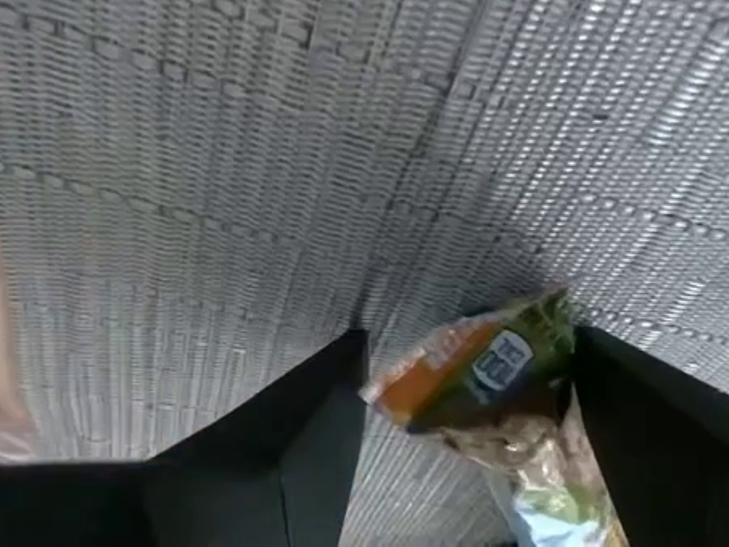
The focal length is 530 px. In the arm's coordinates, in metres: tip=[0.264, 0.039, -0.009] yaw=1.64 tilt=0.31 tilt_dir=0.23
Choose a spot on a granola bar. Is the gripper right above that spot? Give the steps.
Granola bar: pixel (486, 369)
Going straight down, the gripper lands at: (470, 348)
Gap right in the picture ≈ 0.001 m
Gap up in the picture ≈ 0.010 m (measured in the arm's xy plane; from this camera angle, the point appears below the landing spot)
Picture right, in the arm's axes = (cos(yaw), sin(yaw)) = (cos(1.64), sin(1.64)) = (-0.069, 0.998)
Picture up, in the arm's axes = (-sin(yaw), cos(yaw)) = (-0.998, -0.069)
Move = gap right · picture right + gap up · picture up = 0.001 · (-0.069, 0.998) + 0.010 · (-0.998, -0.069) = (-0.010, 0.000) m
Target = tip + move = (0.264, 0.039) + (-0.010, 0.000) = (0.254, 0.039) m
Distance to move = √((-0.010)² + 0.000²) = 0.010 m
Lined up (within 0.02 m)? 0.010 < 0.02, so yes
